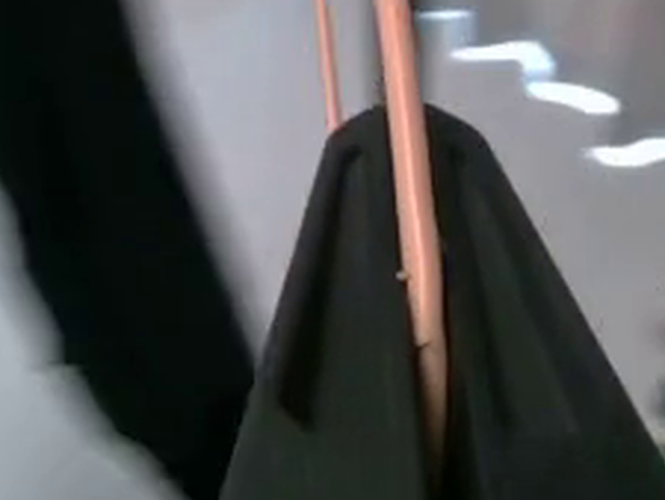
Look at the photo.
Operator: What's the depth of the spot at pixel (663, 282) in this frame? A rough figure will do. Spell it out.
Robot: one hundred fifty-two centimetres
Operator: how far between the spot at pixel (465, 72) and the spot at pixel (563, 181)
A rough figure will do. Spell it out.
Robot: thirty-three centimetres
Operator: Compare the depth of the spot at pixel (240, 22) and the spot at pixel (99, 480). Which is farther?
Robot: the spot at pixel (240, 22)
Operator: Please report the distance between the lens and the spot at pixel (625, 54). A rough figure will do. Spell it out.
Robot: one hundred sixty-three centimetres
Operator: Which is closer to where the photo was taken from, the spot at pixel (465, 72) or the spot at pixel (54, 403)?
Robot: the spot at pixel (54, 403)
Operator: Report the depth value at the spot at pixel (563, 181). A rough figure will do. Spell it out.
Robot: one hundred sixty-seven centimetres
